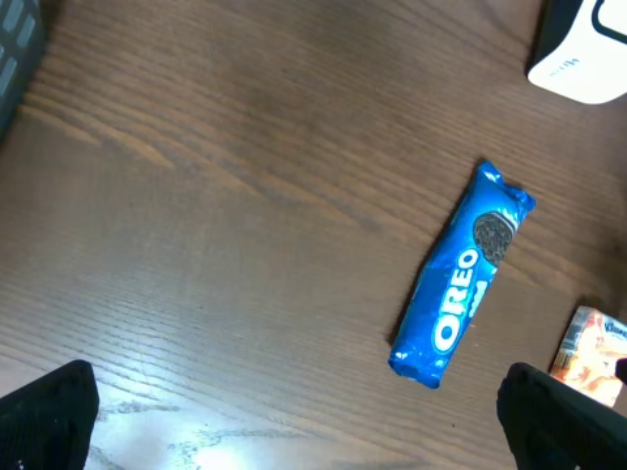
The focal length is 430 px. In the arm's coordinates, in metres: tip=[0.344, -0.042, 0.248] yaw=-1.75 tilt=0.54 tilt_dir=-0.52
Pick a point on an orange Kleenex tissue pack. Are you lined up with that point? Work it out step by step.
Orange Kleenex tissue pack: pixel (592, 351)
Spot straight below the gripper: (232, 291)
Error right in the picture ≈ 0.320 m
Error up in the picture ≈ -0.053 m
Picture right, in the arm's axes = (cos(yaw), sin(yaw)) = (cos(-1.75), sin(-1.75)) = (-0.178, -0.984)
Picture up, in the arm's axes = (-sin(yaw), cos(yaw)) = (0.984, -0.178)
Move = error right · picture right + error up · picture up = 0.320 · (-0.178, -0.984) + (-0.053) · (0.984, -0.178) = (-0.109, -0.305) m
New position = tip + move = (0.344, -0.042) + (-0.109, -0.305) = (0.235, -0.347) m
Length of the move = √((-0.109)² + (-0.305)²) = 0.324 m
Lined up (within 0.02 m)? 0.324 ≥ 0.02, so no
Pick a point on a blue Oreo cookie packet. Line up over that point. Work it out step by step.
Blue Oreo cookie packet: pixel (459, 277)
Spot straight below the gripper: (232, 291)
Error right in the picture ≈ 0.182 m
Error up in the picture ≈ 0.014 m
Picture right, in the arm's axes = (cos(yaw), sin(yaw)) = (cos(-1.75), sin(-1.75)) = (-0.178, -0.984)
Picture up, in the arm's axes = (-sin(yaw), cos(yaw)) = (0.984, -0.178)
Move = error right · picture right + error up · picture up = 0.182 · (-0.178, -0.984) + 0.014 · (0.984, -0.178) = (-0.019, -0.182) m
New position = tip + move = (0.344, -0.042) + (-0.019, -0.182) = (0.325, -0.224) m
Length of the move = √((-0.019)² + (-0.182)²) = 0.183 m
Lined up to begin with (within 0.02 m)? 0.183 ≥ 0.02, so no
